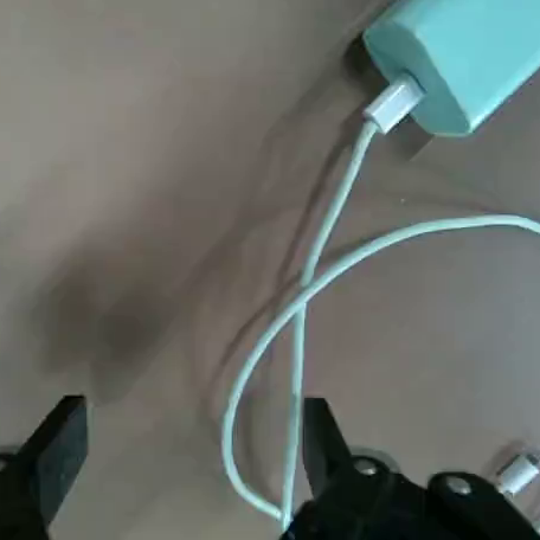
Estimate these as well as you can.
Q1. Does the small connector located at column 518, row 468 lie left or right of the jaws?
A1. right

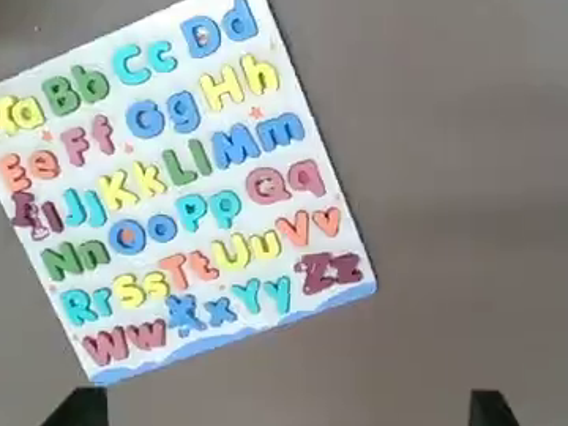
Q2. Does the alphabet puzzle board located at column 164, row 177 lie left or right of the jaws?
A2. left

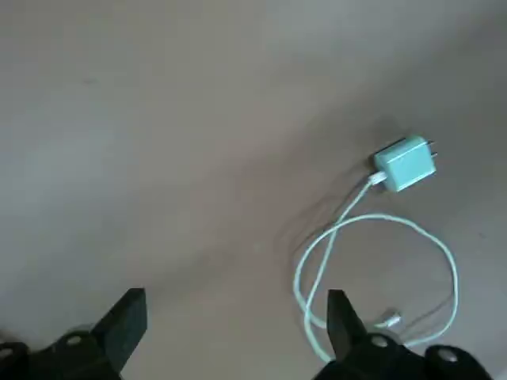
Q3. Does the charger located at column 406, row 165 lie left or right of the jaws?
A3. right

